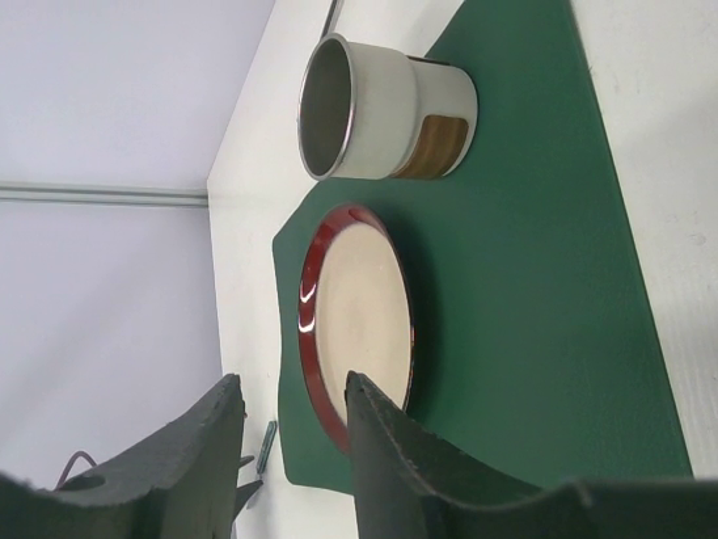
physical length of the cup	4 inches
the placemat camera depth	10 inches
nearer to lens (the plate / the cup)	the cup
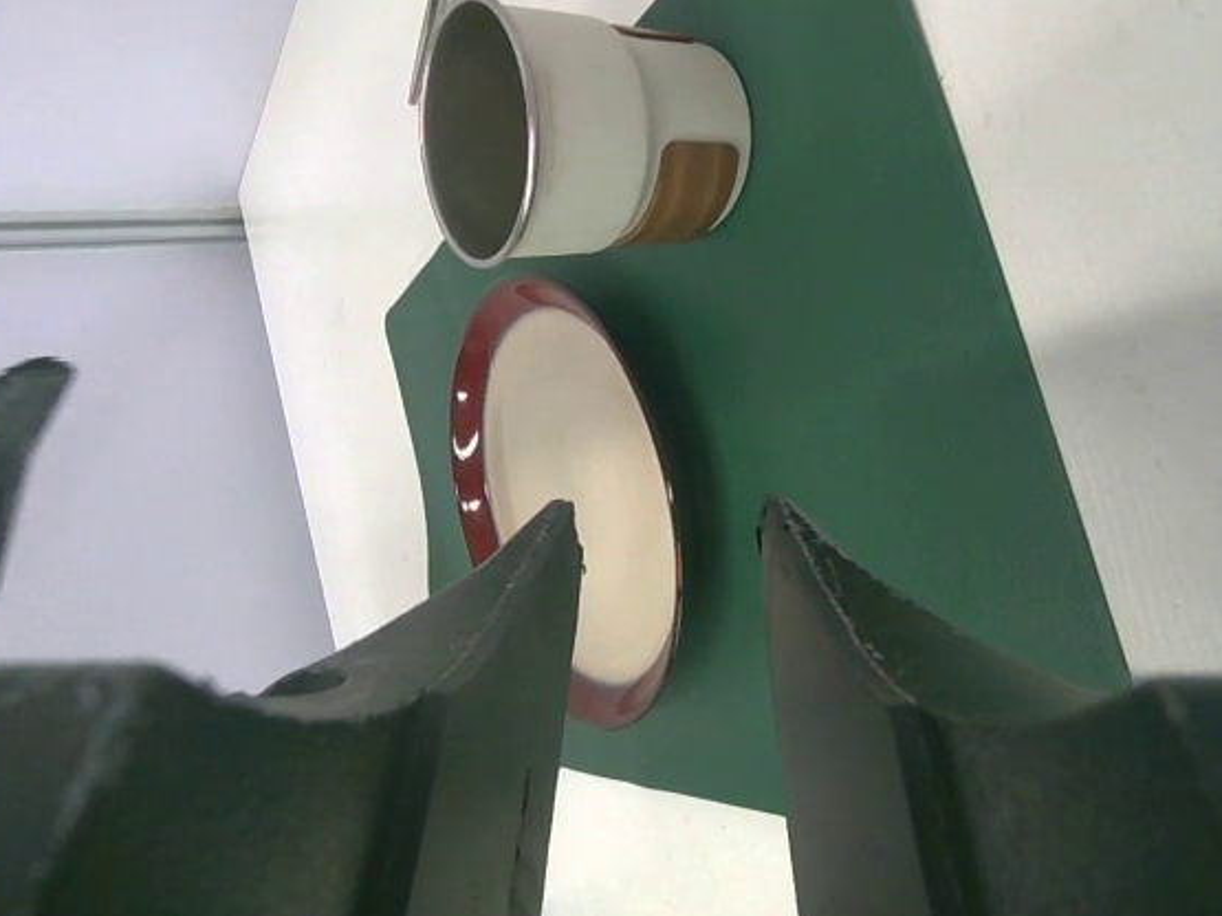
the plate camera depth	16 inches
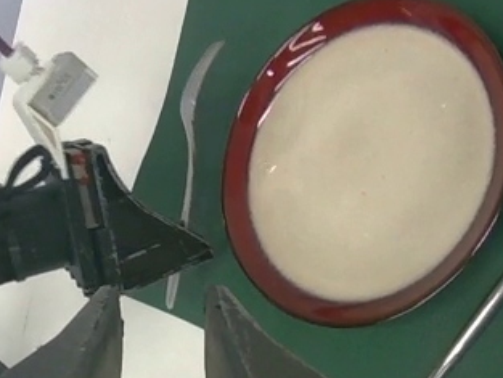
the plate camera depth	15 inches
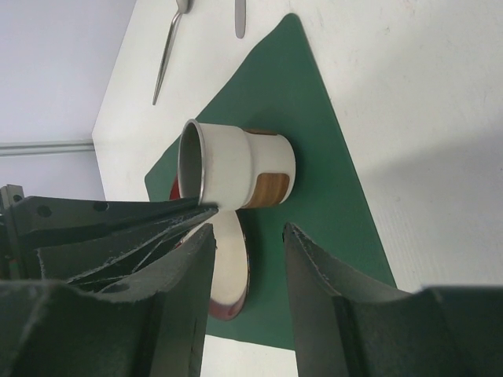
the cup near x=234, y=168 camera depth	9 inches
